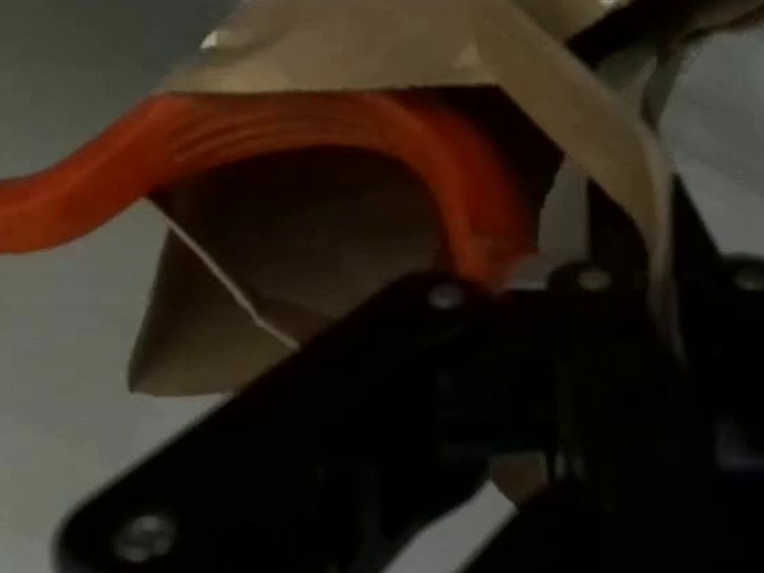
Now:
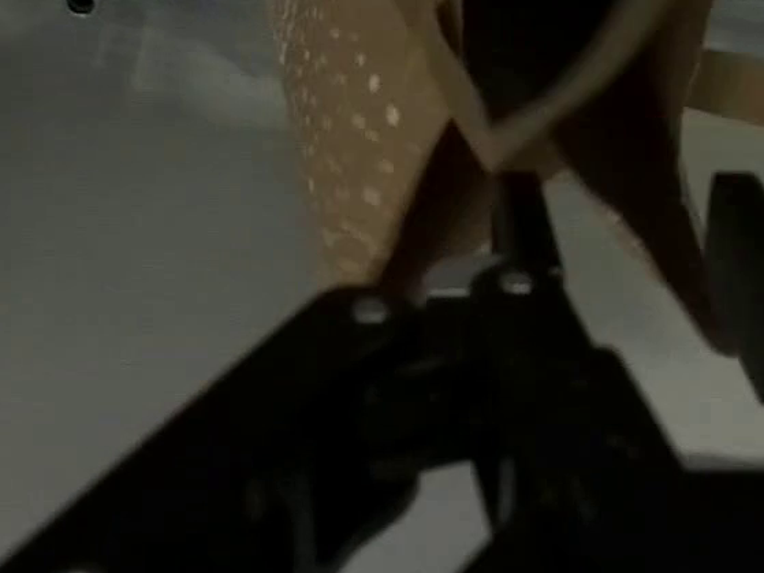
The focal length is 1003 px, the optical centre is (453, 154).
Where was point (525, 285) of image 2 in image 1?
on the gripper
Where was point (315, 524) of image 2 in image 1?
on the gripper
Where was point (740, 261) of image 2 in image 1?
on the gripper
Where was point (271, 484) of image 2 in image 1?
on the gripper
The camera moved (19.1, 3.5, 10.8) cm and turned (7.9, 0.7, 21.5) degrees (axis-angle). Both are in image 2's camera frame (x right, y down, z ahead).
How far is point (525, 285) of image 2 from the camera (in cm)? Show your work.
Same point in image 1: it moves with the camera, so can't triangulate
Depth ≈ 12.7 cm
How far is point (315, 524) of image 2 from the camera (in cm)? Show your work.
Same point in image 1: it moves with the camera, so can't triangulate
Depth ≈ 10.9 cm
